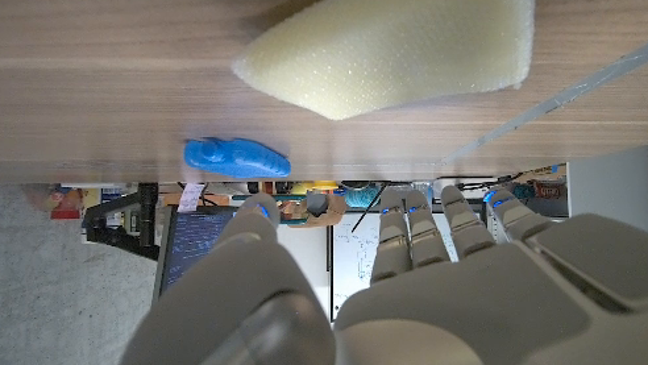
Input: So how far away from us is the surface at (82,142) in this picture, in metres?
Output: 0.364 m
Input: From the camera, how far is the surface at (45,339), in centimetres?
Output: 118.8 cm
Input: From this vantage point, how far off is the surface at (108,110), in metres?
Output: 0.244 m
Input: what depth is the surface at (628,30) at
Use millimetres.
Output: 112 mm
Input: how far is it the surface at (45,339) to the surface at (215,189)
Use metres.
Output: 0.746 m
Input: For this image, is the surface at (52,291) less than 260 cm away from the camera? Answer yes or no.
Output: yes
